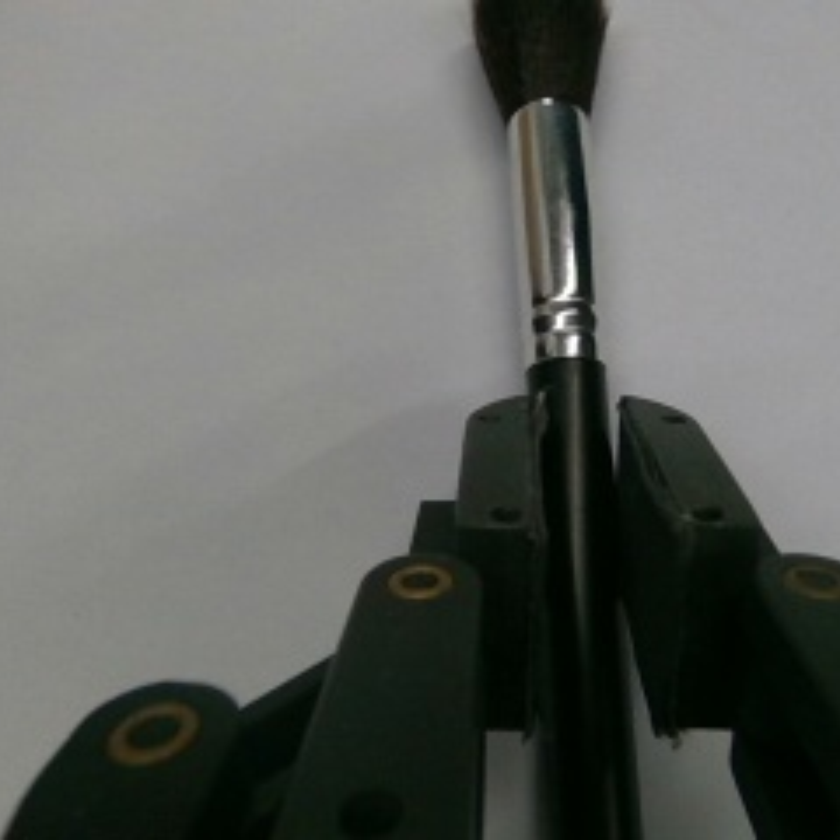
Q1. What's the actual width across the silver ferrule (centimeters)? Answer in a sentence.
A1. Side to side, the width of the silver ferrule is about 1.0 cm.

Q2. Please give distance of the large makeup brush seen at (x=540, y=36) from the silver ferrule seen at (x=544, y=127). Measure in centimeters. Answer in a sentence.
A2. In the real scene, the large makeup brush seen at (x=540, y=36) and the silver ferrule seen at (x=544, y=127) are separated by 1.6 cm, point to point.

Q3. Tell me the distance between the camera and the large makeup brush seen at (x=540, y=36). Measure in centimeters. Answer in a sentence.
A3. The depth of the large makeup brush seen at (x=540, y=36) is 11.4 cm.

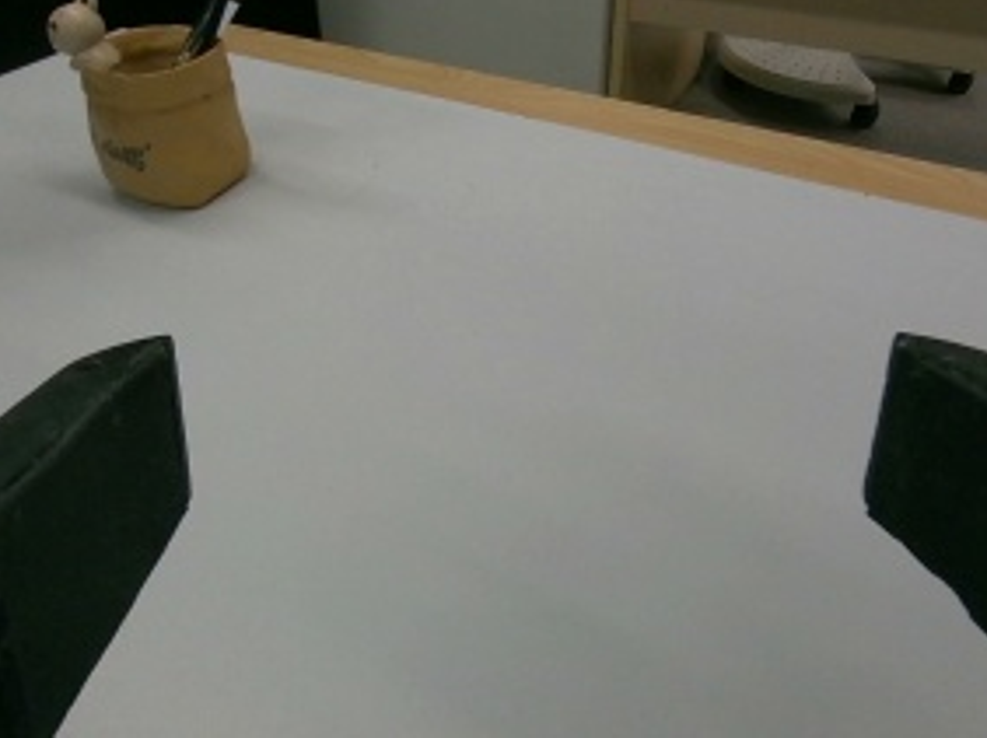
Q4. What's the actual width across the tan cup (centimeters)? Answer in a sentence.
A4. Side to side, the width of the tan cup is about 7.7 cm.

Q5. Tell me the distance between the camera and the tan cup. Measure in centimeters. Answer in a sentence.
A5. The depth of the tan cup is 38.5 cm.

